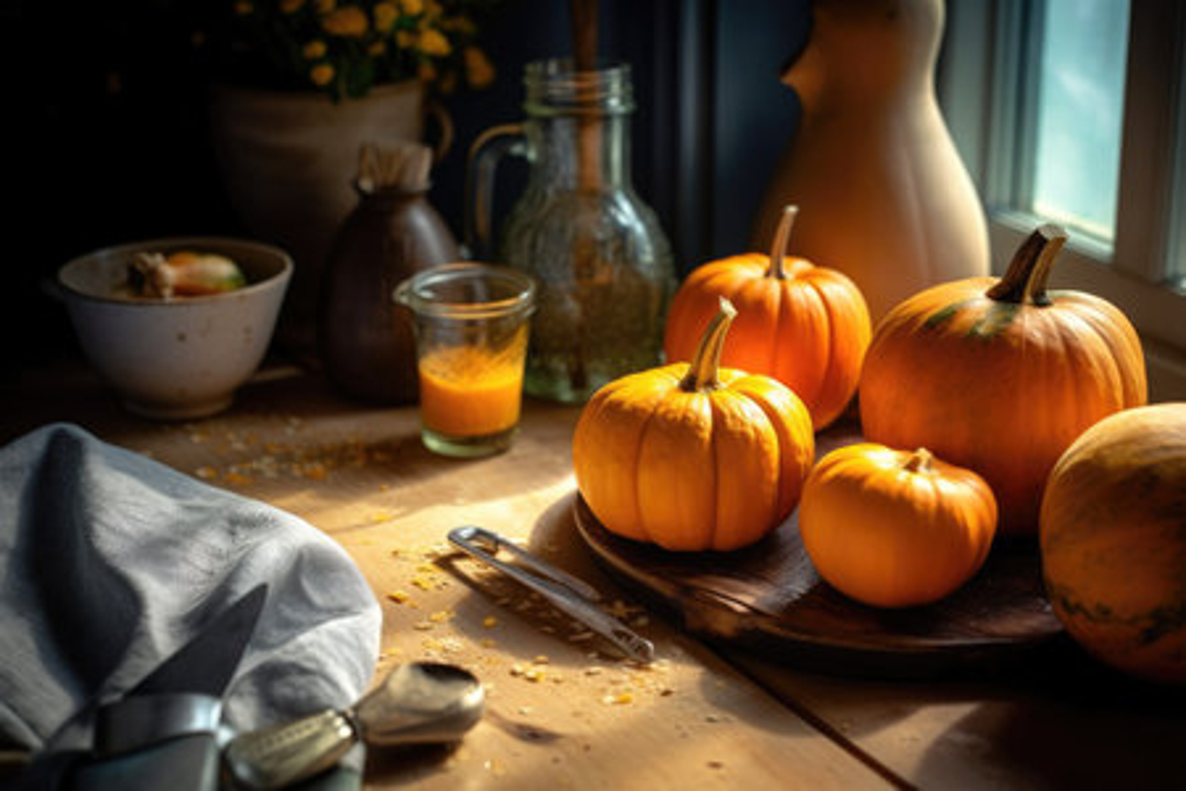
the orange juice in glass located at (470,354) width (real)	7.2 cm
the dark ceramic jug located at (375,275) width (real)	9.1 cm
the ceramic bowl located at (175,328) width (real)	13.8 cm
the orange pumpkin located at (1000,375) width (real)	16.6 cm
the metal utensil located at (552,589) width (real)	1.8 cm
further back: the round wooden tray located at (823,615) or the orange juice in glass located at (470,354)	the orange juice in glass
